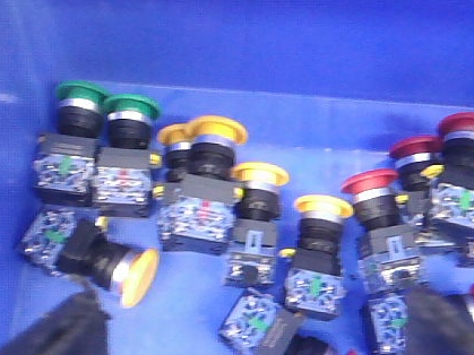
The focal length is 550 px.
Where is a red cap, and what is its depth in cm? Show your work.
Pixel: (376, 179)
Endpoints: (341, 188), (396, 173)
Size in the image = √((396 - 341)² + (188 - 173)²) = 57 px
Actual size ≈ 3.7 cm
Distance from the camera = focal length × actual size / size in the image = 550 × 3.7 / 57 = 35.7 cm
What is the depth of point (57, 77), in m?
0.365
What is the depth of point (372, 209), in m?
0.355
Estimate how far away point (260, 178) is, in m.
0.351
